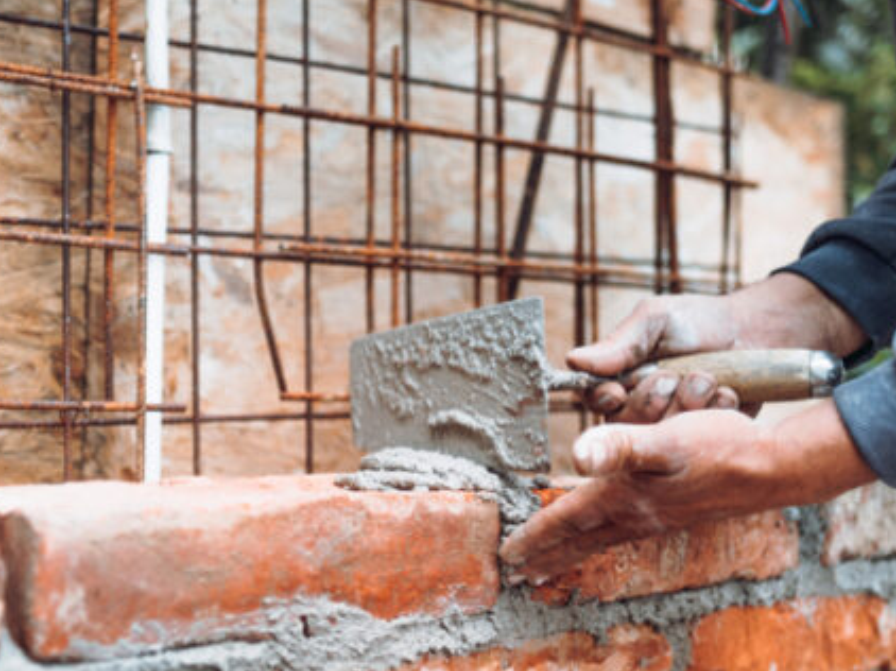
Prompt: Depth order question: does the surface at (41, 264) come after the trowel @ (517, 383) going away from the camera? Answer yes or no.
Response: yes

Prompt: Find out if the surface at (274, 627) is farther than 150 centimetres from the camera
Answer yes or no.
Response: no

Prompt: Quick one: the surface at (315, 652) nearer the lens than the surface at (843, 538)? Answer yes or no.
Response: yes

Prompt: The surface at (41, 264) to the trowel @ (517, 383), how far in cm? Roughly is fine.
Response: approx. 48 centimetres

